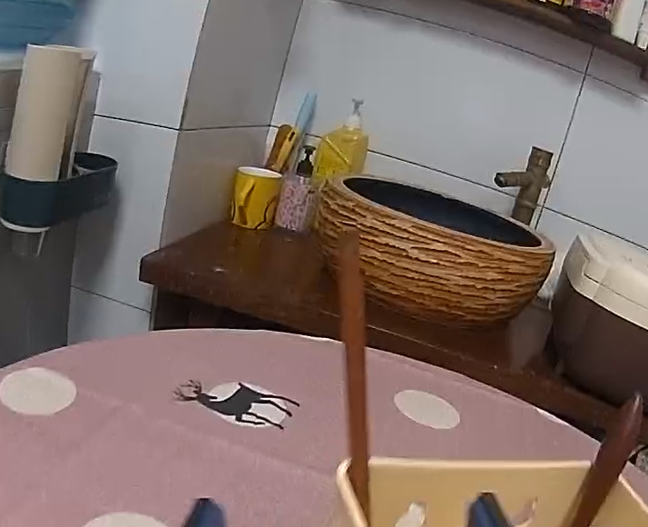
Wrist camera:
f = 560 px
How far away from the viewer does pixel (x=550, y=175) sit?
1.07 m.
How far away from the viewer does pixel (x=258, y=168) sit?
1.18 m.
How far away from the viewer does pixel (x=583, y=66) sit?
1.00 m.
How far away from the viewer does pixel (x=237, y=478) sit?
0.39 m.
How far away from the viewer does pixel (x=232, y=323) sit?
0.80 m.
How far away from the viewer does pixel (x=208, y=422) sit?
0.45 m.
